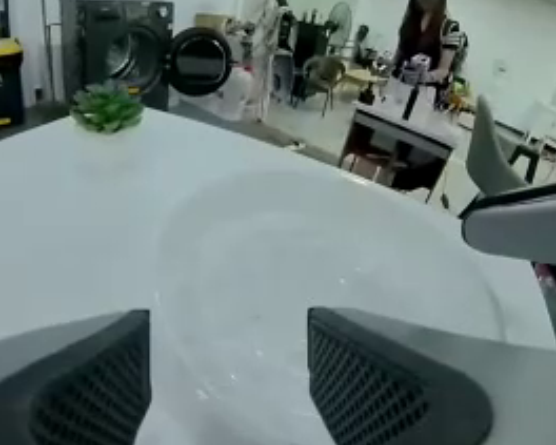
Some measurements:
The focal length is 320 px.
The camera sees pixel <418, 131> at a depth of 156.1 cm.
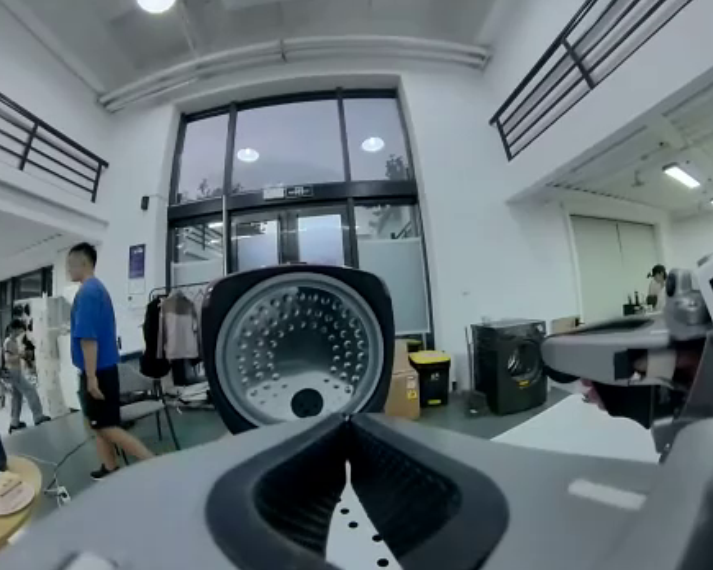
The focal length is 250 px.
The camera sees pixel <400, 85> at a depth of 310.6 cm.
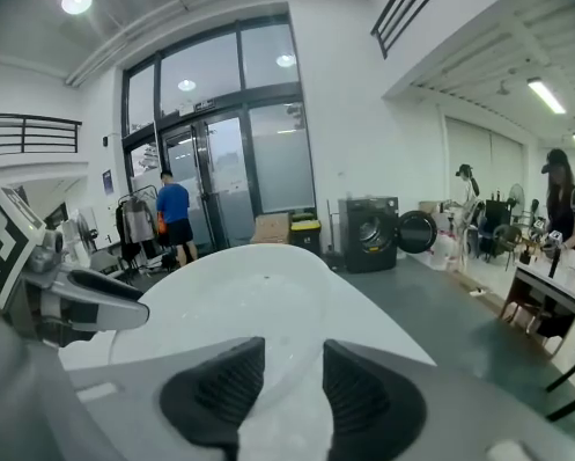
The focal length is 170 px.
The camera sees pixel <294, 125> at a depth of 258.9 cm.
